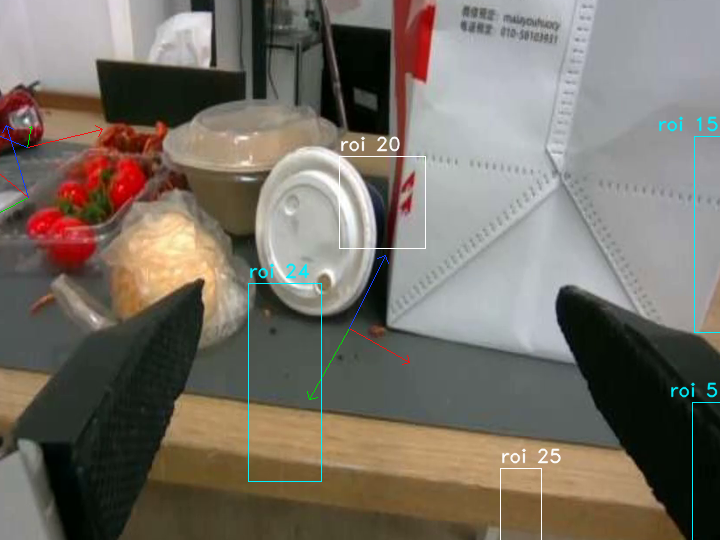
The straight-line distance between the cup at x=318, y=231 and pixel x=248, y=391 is 0.09 m.
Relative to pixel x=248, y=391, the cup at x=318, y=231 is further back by 0.04 m.
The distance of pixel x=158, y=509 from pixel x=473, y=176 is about 1.11 m.
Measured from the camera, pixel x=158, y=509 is 1.06 m away.
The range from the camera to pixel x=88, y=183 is 0.41 m.
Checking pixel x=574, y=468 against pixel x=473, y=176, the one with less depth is pixel x=574, y=468.
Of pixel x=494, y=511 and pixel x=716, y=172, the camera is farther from pixel x=716, y=172.
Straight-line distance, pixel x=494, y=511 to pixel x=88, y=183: 0.42 m.
